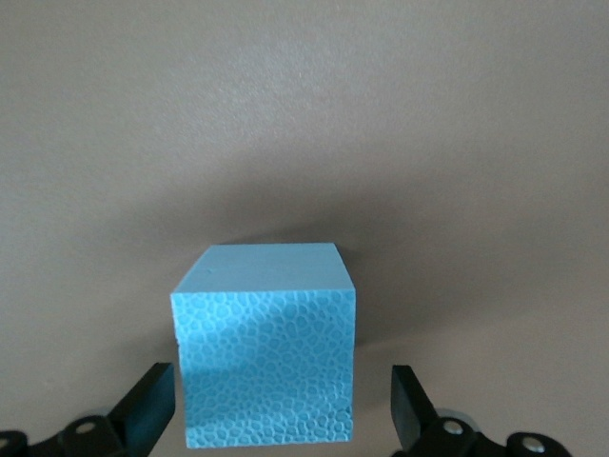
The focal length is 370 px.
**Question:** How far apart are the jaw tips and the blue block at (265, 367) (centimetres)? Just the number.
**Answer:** 5

